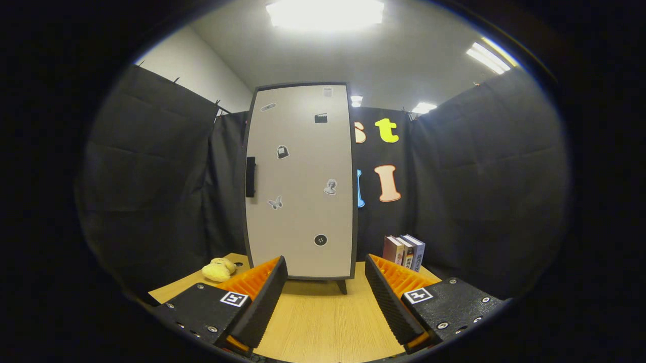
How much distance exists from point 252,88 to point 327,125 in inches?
126.41

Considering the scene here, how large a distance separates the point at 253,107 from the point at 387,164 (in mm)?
1131

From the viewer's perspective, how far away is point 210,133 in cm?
137.4

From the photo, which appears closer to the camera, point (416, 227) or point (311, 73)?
point (416, 227)

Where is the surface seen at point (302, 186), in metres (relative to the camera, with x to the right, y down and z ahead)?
(-0.059, 0.017, 0.474)

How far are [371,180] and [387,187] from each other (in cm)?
14.3

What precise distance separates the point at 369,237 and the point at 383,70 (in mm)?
2705

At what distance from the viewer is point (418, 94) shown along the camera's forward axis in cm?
227.7

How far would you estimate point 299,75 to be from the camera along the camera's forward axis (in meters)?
2.29

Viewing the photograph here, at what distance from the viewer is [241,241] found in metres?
1.17

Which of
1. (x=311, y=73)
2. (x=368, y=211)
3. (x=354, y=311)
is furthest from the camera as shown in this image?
(x=311, y=73)

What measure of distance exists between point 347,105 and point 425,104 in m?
3.11

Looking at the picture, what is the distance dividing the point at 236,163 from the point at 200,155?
392 mm

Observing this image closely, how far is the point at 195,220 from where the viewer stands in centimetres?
106.0

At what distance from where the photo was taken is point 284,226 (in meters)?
0.46

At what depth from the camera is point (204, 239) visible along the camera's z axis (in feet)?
3.56

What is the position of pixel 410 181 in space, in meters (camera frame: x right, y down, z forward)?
(0.670, -0.004, 1.145)

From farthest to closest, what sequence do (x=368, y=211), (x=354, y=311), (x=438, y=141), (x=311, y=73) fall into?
(x=311, y=73)
(x=368, y=211)
(x=438, y=141)
(x=354, y=311)

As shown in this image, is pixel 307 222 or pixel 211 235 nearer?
pixel 307 222

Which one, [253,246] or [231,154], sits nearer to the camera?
[253,246]

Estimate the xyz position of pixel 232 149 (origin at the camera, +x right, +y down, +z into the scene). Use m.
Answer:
(-0.851, -0.356, 1.385)

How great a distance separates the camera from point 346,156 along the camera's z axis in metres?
0.48

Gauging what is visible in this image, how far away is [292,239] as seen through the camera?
0.45m
